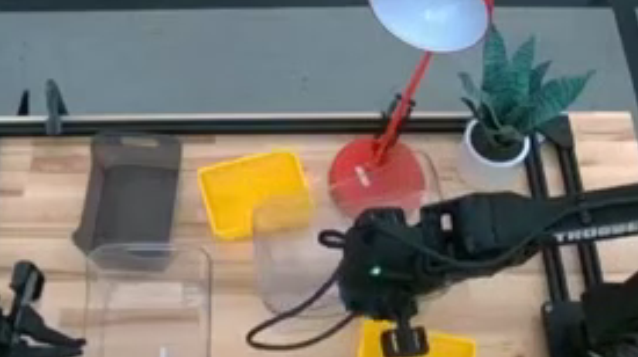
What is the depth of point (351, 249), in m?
0.771
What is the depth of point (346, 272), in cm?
82.9
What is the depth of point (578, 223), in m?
0.683
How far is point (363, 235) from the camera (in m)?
0.756
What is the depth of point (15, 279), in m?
0.842
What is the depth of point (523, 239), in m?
0.693
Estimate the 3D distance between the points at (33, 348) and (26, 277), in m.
0.083
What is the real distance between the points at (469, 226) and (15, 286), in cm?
50.0
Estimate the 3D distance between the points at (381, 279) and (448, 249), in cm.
8.9
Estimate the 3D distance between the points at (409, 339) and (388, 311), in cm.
4.0
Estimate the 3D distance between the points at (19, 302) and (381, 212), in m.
0.437
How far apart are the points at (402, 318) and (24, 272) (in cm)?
43.9
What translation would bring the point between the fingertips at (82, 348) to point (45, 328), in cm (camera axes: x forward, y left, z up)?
0.0, 4.2, 2.4
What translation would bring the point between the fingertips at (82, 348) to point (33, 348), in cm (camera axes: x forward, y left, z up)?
-1.1, 5.2, 0.2
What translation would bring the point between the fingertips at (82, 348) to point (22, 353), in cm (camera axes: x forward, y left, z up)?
-2.0, 6.2, -0.2
